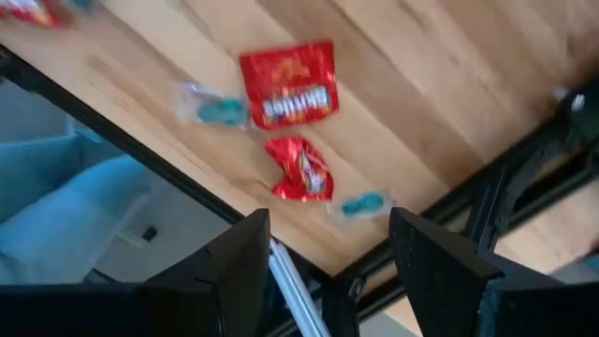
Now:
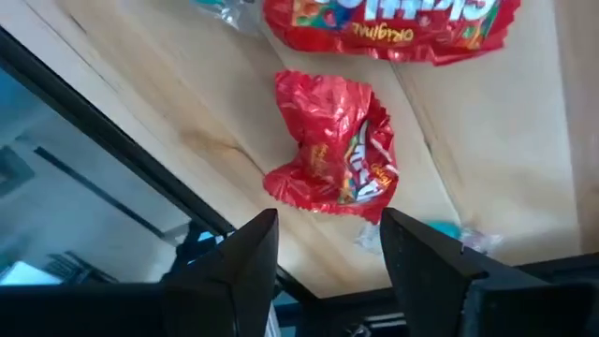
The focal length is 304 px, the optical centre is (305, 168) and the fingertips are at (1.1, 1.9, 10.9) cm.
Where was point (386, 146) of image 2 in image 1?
[314, 156]
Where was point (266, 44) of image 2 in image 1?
[258, 133]
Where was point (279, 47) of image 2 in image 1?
[263, 132]
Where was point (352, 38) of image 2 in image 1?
[285, 122]
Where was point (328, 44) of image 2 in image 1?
[278, 126]
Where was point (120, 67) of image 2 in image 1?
[203, 158]
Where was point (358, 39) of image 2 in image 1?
[287, 122]
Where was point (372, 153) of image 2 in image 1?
[309, 160]
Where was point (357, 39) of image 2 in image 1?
[287, 122]
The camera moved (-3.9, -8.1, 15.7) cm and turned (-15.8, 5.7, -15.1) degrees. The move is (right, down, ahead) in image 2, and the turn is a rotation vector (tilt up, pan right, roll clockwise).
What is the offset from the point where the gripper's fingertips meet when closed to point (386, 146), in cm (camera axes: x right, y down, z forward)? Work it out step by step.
Same point in image 1: (314, 156)
Lens distortion: small
With the camera's turn undone = (314, 156) rotated by (15.8, -5.7, 15.1) degrees = (298, 69)
Shift in x = 298 - 386 = -88 px
Pixels from centre = 298 - 305 = -7 px
Depth = (focal length * move right - pixels from centre * move ahead) / shift = (304 * (-3.9) - (-7) * 15.7) / (-88) = (-1185.6 - (-109.9)) / (-88) = -1075.7 / (-88) = 12.2 cm
Right of the camera = (x - centre x) * depth / focal length = (386 - 305) * 12.2 / 304 = 3.3 cm
Down from the camera = (y - centre y) * depth / focal length = (146 - 168) * 12.2 / 304 = -0.9 cm
From the fingertips = (right, down, depth) - fingertips = (3.3, -0.9, 12.2) - (1.1, 1.9, 10.9) = (2.2, -2.8, 1.3) cm
Between the fingers? no
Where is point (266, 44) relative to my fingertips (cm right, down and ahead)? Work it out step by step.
Same point in image 1: (258, 133)
Lens distortion: small
With the camera's turn undone = (258, 133) rotated by (15.8, -5.7, 15.1) degrees = (245, 25)
Shift in x = 245 - 266 = -21 px
Pixels from centre = 245 - 305 = -60 px
Depth = (focal length * move right - pixels from centre * move ahead) / shift = (304 * (-3.9) - (-60) * 15.7) / (-21) = (-1185.6 - (-942)) / (-21) = -243.6 / (-21) = 11.6 cm
Right of the camera = (x - centre x) * depth / focal length = (266 - 305) * 11.6 / 304 = -1.5 cm
Down from the camera = (y - centre y) * depth / focal length = (44 - 168) * 11.6 / 304 = -4.7 cm
From the fingertips = (right, down, depth) - fingertips = (-1.5, -4.7, 11.6) - (1.1, 1.9, 10.9) = (-2.6, -6.6, 0.7) cm
Between the fingers? no
